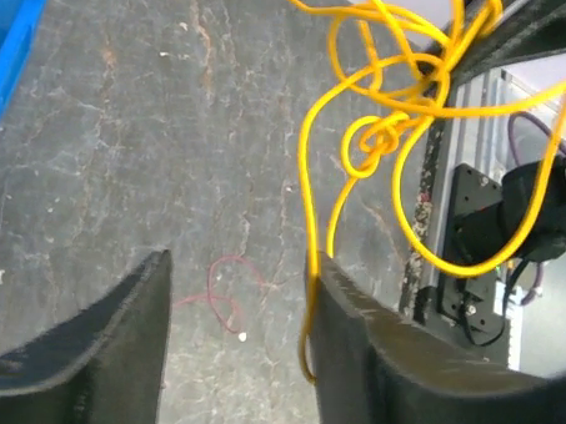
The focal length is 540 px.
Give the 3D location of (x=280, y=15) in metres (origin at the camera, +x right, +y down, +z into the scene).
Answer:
(-0.004, -0.234, 0.633)

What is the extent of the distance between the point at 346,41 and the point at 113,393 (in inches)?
25.57

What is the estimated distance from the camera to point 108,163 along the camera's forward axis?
46.6 cm

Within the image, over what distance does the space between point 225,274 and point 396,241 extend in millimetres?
207

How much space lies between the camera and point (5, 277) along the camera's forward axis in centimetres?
39.5

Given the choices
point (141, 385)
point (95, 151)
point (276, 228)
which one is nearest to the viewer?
point (141, 385)

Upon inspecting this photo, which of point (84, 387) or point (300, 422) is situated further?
point (300, 422)

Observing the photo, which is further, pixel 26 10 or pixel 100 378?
pixel 26 10

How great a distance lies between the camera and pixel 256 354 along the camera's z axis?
472 mm

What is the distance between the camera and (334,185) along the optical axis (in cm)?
58.0

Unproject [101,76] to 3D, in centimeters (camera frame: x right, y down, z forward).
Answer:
(-17.1, -12.8, 49.3)

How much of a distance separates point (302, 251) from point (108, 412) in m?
0.46

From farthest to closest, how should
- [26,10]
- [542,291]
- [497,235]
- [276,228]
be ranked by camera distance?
[542,291]
[497,235]
[276,228]
[26,10]

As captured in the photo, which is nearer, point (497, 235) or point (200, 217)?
point (200, 217)

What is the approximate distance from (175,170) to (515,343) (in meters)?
0.42

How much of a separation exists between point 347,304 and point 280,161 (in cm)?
45.8

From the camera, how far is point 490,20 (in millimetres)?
149

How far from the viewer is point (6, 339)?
0.38 m

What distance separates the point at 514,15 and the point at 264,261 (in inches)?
15.02

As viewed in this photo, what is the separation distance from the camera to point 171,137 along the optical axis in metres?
0.51

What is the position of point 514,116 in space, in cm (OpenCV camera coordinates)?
(31.8, -13.3, 76.2)

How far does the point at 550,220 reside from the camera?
0.51 m

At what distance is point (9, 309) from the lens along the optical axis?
38.9 centimetres
